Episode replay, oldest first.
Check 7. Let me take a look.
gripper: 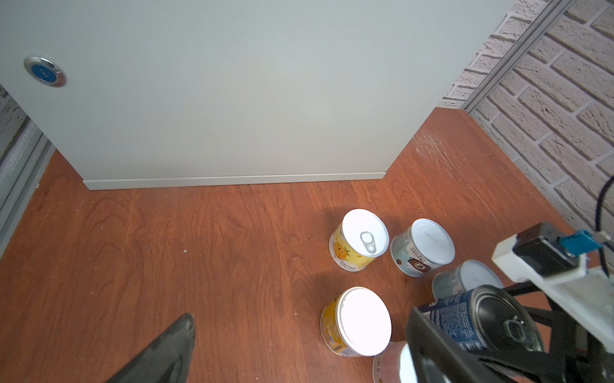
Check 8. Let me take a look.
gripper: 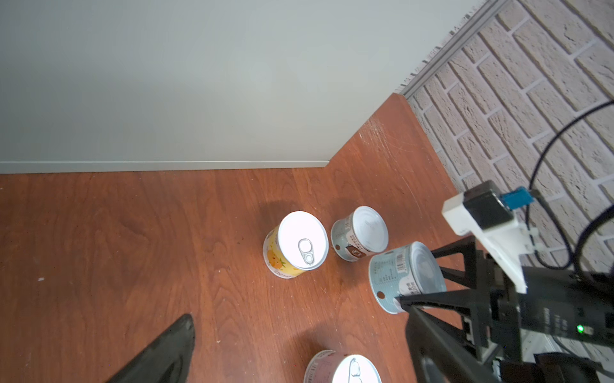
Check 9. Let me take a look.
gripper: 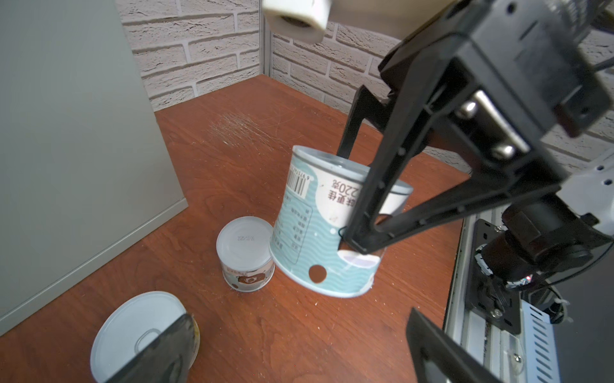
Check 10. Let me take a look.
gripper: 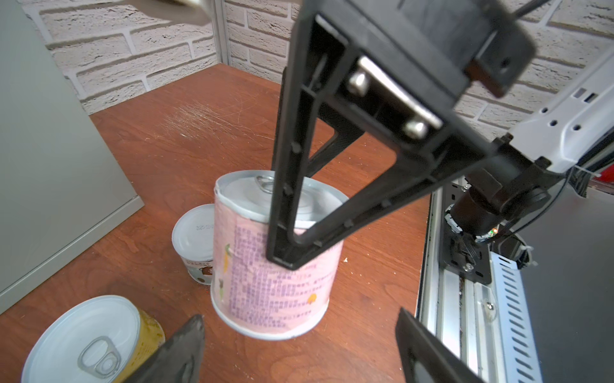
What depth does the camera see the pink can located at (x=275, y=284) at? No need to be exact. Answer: 98 mm.
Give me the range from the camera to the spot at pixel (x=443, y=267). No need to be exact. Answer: 330 mm.
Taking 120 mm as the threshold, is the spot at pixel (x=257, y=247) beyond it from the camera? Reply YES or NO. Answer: NO.
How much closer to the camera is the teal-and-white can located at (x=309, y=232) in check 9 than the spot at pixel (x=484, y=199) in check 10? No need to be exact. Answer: 207 mm.
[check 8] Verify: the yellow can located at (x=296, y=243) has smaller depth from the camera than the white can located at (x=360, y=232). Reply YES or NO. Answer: YES.
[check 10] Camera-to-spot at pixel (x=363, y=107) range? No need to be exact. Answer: 63 mm.
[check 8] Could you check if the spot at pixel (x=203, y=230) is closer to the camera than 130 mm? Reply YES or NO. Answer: NO.
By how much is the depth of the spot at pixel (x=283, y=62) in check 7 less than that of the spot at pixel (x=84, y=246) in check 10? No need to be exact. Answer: 37 mm.
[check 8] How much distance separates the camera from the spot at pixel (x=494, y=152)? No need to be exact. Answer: 648 mm.
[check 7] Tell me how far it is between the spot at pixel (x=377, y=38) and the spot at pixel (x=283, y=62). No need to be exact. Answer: 110 mm.
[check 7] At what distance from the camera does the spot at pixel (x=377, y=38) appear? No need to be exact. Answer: 245 mm.
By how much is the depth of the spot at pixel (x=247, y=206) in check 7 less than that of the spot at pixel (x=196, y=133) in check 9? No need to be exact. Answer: 123 mm.
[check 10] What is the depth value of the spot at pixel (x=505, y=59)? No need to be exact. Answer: 65 mm.
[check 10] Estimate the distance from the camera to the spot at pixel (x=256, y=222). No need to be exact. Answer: 90 mm.
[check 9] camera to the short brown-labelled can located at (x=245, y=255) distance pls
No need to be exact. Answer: 264 mm.
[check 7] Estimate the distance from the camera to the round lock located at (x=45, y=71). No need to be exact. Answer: 203 mm.
